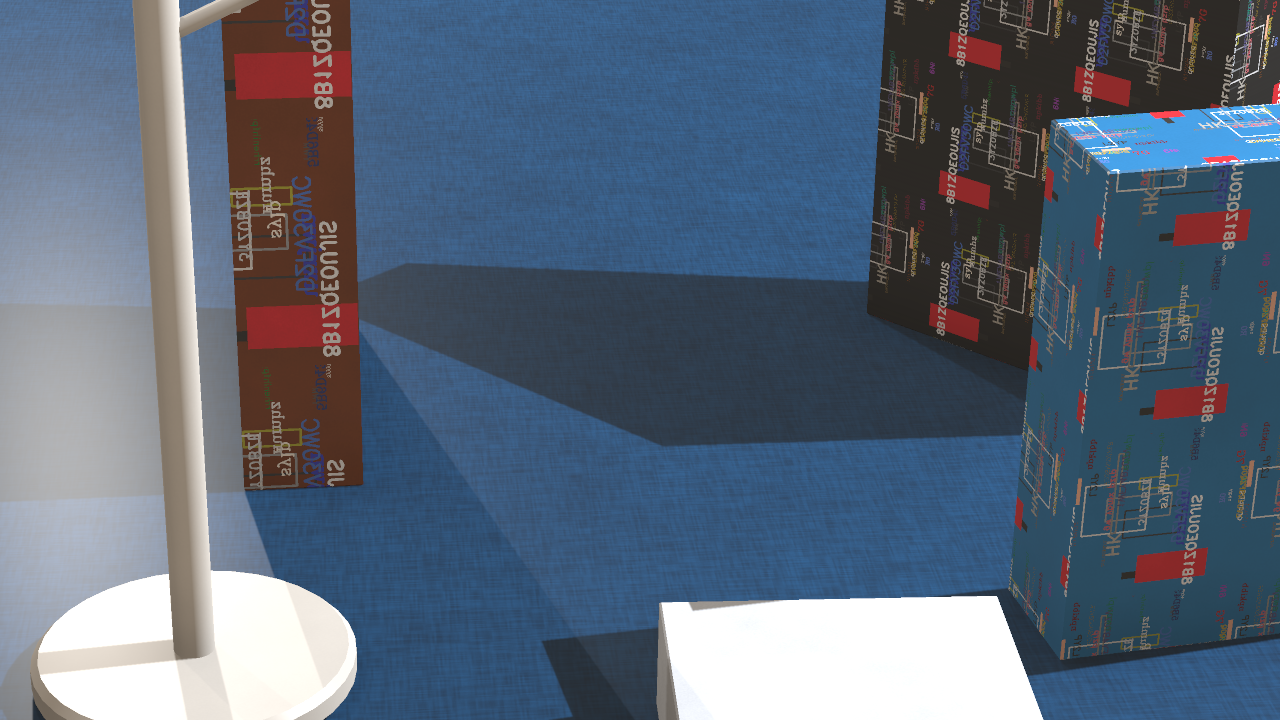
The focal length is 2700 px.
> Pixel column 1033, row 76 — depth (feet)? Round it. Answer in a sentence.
It's roughly 4 ft from the lens.
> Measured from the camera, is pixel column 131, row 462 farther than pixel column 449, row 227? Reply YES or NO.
NO
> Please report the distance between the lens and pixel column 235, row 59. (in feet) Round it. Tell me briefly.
Close to 4 ft.
